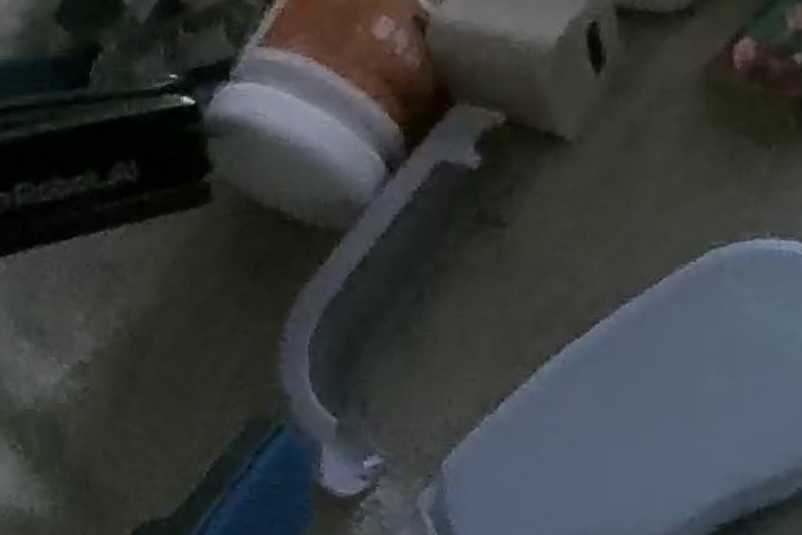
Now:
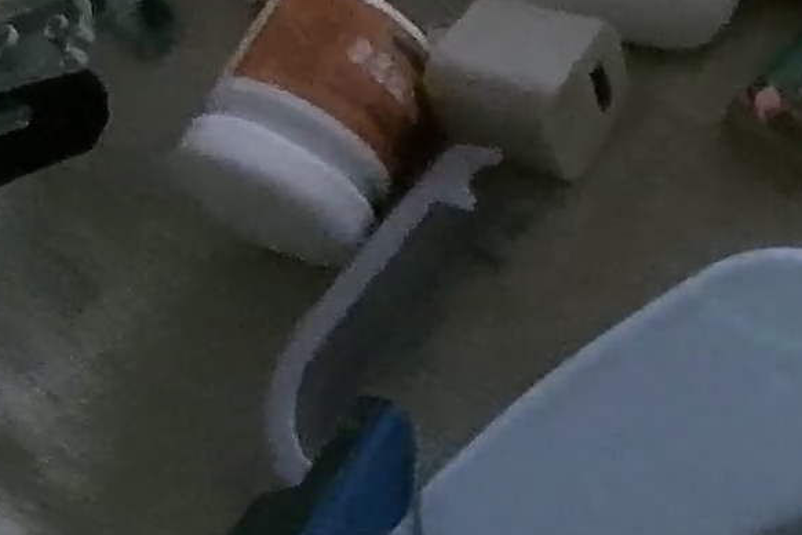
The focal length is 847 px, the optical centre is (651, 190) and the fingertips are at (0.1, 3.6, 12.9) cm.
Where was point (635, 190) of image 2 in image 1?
[627, 148]
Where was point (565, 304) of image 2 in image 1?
[563, 257]
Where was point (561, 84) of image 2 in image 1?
[557, 44]
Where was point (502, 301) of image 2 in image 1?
[503, 258]
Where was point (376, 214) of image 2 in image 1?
[388, 172]
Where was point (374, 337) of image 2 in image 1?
[386, 289]
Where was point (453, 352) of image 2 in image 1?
[457, 310]
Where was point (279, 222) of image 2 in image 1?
[299, 183]
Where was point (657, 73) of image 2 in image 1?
[645, 34]
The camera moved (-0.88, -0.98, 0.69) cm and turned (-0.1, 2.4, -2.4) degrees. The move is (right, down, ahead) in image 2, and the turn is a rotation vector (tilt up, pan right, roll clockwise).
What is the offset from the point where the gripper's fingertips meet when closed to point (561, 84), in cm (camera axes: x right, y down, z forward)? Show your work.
In image 1: (557, 44)
Lens distortion: small
Without the rotation = (557, 44) rotated by (0.1, -2.4, 2.4) degrees = (527, 37)
Disparity in y = 37 - 84 = -47 px
Pixels from centre = 37 - 190 = -153 px
Depth = (focal length * move down - pixels from centre * move ahead) / disparity = (847 * (-0.98) - (-153) * 0.69) / (-47) = (-830.06 - (-105.57)) / (-47) = -724.49 / (-47) = 15.4 cm
Right of the camera = (x - centre x) * depth / focal length = (561 - 651) * 15.4 / 847 = -1.6 cm
Down from the camera = (y - centre y) * depth / focal length = (84 - 190) * 15.4 / 847 = -1.9 cm
From the fingertips = (right, down, depth) - fingertips = (-1.6, -1.9, 15.4) - (0.1, 3.6, 12.9) = (-1.7, -5.5, 2.5) cm
Between the fingers? no
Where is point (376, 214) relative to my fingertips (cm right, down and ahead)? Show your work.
In image 1: (388, 172)
Lens distortion: small
Without the rotation = (388, 172) rotated by (0.1, -2.4, 2.4) degrees = (350, 158)
Disparity in y = 158 - 214 = -56 px
Pixels from centre = 158 - 190 = -32 px
Depth = (focal length * move down - pixels from centre * move ahead) / disparity = (847 * (-0.98) - (-32) * 0.69) / (-56) = (-830.06 - (-22.08)) / (-56) = -807.98 / (-56) = 14.4 cm
Right of the camera = (x - centre x) * depth / focal length = (376 - 651) * 14.4 / 847 = -4.7 cm
Down from the camera = (y - centre y) * depth / focal length = (214 - 190) * 14.4 / 847 = 0.4 cm
From the fingertips = (right, down, depth) - fingertips = (-4.7, 0.4, 14.4) - (0.1, 3.6, 12.9) = (-4.8, -3.2, 1.5) cm
Between the fingers? no
